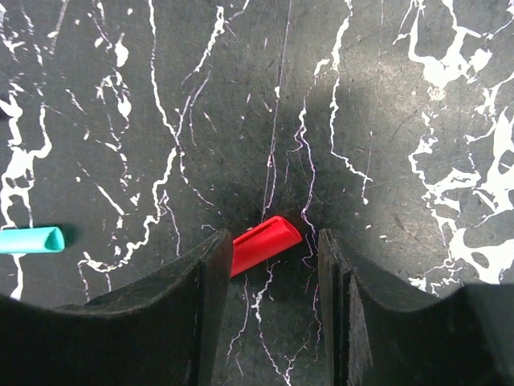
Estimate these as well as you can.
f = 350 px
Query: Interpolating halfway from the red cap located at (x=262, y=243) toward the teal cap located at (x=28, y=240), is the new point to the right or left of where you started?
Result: left
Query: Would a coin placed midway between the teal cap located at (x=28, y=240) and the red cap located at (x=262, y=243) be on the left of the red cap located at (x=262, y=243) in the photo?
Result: yes
